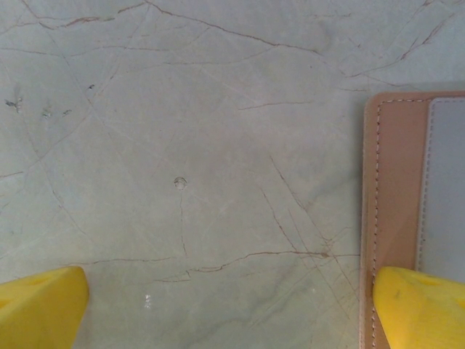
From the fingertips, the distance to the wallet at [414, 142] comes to 7.6 cm.
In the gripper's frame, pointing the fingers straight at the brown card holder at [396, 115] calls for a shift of 5.4 cm to the right and 4.9 cm up.
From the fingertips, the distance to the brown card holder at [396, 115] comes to 7.7 cm.
